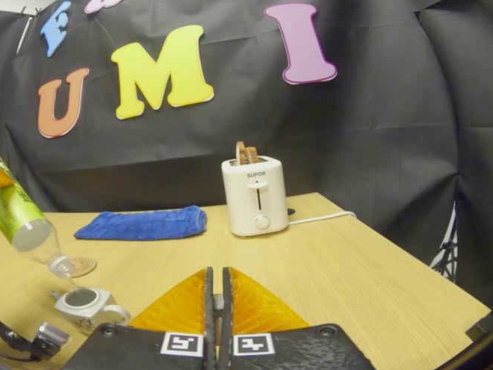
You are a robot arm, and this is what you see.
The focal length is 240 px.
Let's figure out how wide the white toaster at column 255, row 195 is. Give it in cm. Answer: approximately 12.0 centimetres
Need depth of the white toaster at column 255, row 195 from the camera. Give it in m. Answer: approximately 0.462 metres
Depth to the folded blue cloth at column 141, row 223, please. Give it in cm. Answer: approximately 58.0 centimetres
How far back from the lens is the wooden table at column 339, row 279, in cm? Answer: approximately 26.3 centimetres
